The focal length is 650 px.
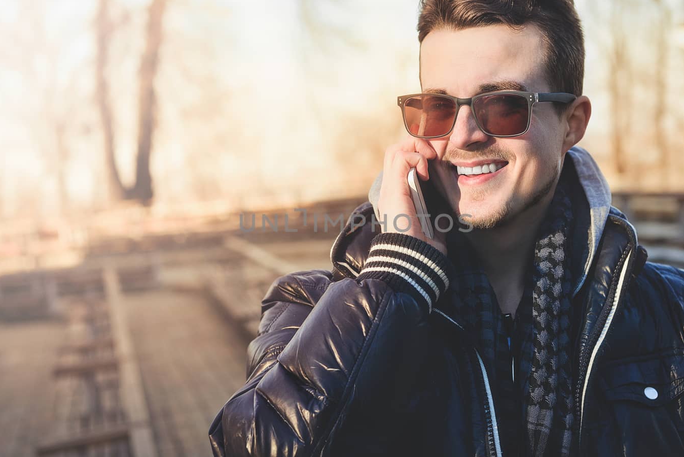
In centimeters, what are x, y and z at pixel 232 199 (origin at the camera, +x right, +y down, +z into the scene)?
(-237, -63, 1429)

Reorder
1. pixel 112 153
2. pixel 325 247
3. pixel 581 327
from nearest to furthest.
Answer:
pixel 581 327 < pixel 325 247 < pixel 112 153

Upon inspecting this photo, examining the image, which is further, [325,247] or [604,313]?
[325,247]

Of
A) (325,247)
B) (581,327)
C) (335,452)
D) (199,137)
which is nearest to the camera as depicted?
(335,452)

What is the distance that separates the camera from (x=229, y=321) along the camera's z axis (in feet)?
24.2

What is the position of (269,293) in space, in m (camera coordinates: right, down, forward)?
(-0.14, 0.13, 1.27)

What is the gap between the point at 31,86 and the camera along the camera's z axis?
20006mm

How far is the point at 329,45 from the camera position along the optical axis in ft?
44.1

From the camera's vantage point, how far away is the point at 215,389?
5.39 metres

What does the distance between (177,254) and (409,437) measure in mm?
11946

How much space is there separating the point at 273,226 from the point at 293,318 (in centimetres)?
879

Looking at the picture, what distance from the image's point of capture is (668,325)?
1131mm

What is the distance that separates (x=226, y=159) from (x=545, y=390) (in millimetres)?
27214

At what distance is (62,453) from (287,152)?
2151cm

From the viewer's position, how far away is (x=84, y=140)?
71.2ft

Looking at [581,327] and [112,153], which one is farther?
[112,153]

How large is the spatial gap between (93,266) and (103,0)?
616cm

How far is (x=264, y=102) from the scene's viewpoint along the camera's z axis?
82.4ft

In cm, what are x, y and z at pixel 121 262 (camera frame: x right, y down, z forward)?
(-387, 59, 1158)

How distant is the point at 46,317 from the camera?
1094cm

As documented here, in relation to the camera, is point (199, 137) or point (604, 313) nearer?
point (604, 313)

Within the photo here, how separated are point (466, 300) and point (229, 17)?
20.6 m

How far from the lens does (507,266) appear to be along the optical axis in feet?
4.09
